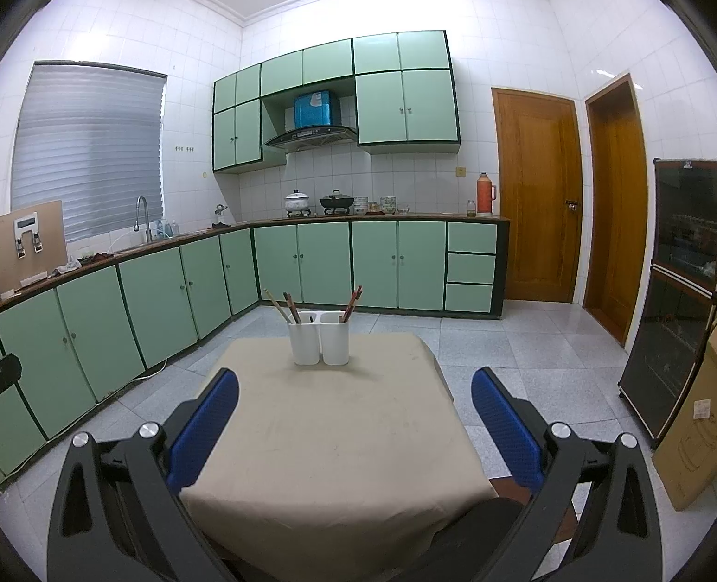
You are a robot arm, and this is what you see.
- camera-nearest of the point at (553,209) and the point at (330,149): point at (553,209)
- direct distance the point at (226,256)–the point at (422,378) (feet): 6.5
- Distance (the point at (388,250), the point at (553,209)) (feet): 5.4
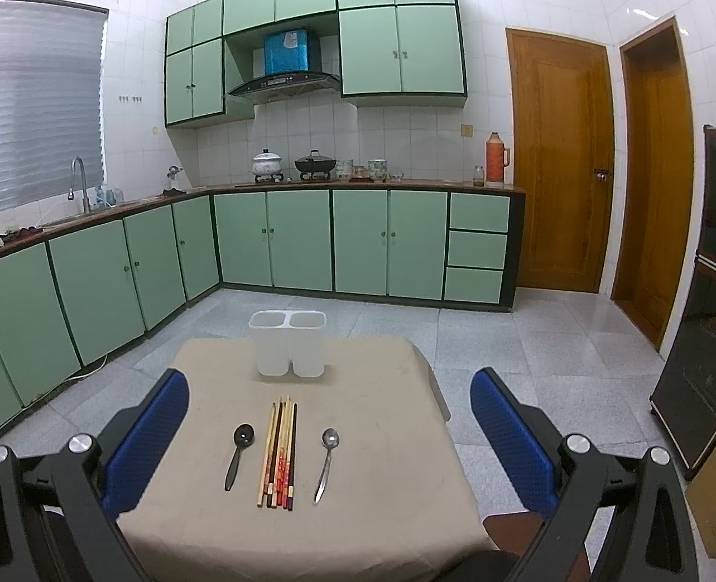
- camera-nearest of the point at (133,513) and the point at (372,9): point at (133,513)
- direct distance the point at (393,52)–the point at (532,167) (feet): 4.2
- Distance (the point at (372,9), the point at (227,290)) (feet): 7.5
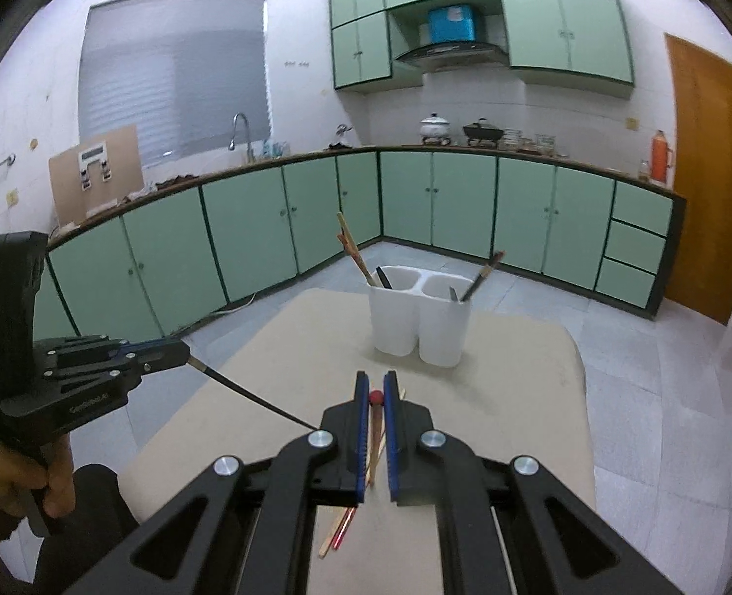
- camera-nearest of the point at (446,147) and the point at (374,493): point at (374,493)
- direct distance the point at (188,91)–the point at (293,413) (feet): 7.0
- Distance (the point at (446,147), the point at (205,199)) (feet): 4.9
